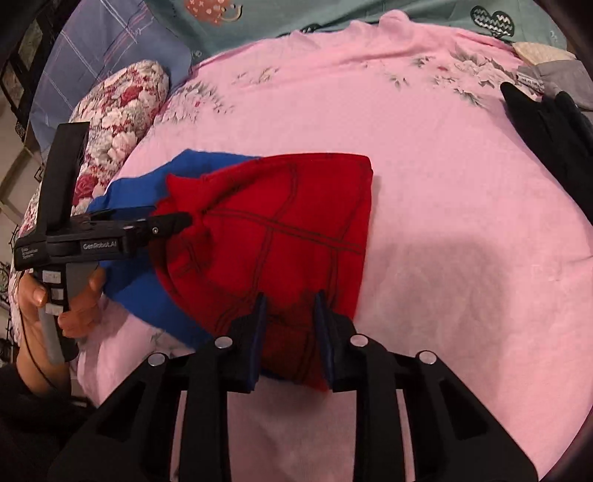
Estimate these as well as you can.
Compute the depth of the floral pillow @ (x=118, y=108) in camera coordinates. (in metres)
Approx. 0.380 m

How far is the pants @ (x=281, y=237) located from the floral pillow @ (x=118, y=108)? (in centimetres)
Approx. 60.8 cm

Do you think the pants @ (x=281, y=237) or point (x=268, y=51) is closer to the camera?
The pants @ (x=281, y=237)

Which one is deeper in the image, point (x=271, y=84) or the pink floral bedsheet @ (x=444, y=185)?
Point (x=271, y=84)

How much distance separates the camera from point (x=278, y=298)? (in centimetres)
Approx. 13.3 cm

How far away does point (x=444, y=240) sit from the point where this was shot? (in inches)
Approx. 5.1 in

